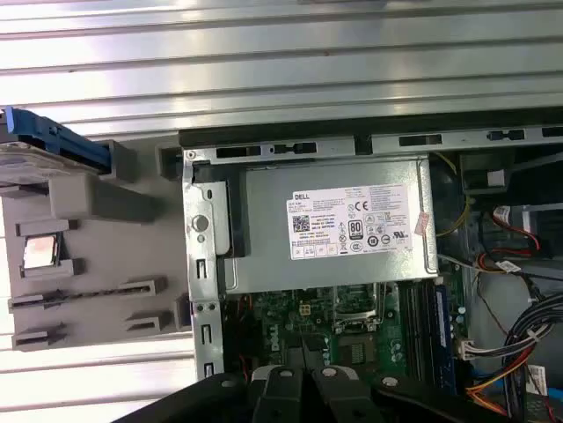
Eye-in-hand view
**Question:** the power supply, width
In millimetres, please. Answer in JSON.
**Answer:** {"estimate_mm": 78}

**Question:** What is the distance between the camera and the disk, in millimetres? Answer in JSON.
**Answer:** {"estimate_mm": 242}

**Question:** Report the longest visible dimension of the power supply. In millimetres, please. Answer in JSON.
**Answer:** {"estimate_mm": 122}

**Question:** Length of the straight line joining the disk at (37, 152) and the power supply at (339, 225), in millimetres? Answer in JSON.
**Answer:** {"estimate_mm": 215}

